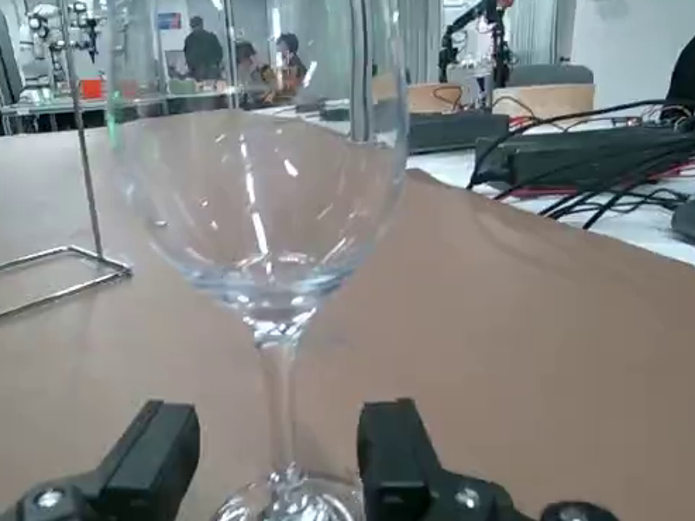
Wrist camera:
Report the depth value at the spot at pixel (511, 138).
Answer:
74.5 cm
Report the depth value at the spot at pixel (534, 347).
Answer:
32.6 cm
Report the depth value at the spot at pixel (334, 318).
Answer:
36.8 cm
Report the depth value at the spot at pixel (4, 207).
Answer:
71.7 cm
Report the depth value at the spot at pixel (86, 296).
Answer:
41.7 cm
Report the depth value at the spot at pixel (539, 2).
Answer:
467.9 cm
